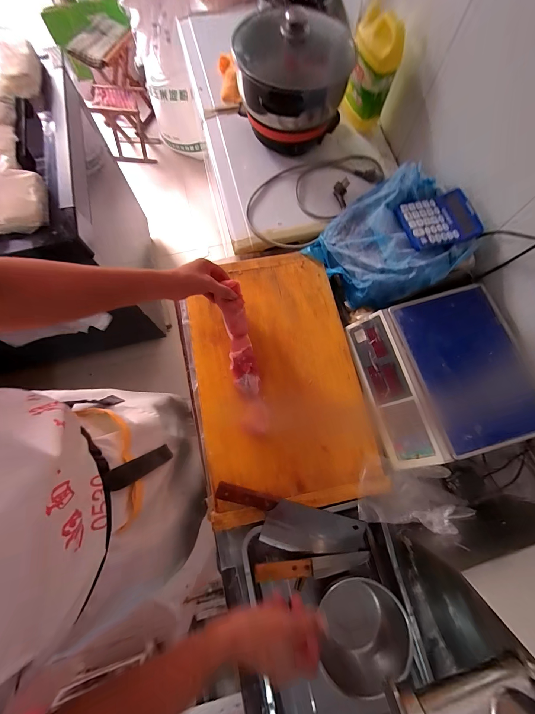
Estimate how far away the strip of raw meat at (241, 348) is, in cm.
60.4
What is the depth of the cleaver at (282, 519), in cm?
54.0
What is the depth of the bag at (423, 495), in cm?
55.0
